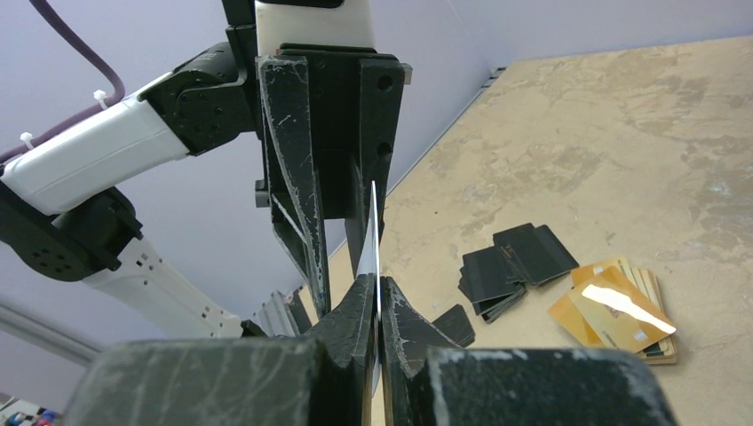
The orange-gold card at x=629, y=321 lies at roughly 338 mm from the camera.
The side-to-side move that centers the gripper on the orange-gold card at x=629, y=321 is 219 mm right.
